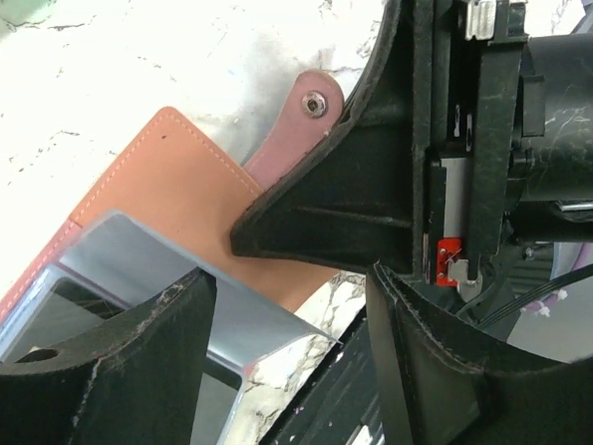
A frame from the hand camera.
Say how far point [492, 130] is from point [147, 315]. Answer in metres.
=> About 0.103 metres.
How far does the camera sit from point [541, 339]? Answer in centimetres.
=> About 36.9 centimetres.
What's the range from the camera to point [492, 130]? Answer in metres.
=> About 0.120 metres.
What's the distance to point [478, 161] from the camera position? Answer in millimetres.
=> About 124 millimetres.
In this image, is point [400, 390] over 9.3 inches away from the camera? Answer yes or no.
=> No.
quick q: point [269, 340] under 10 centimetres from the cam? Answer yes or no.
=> No.
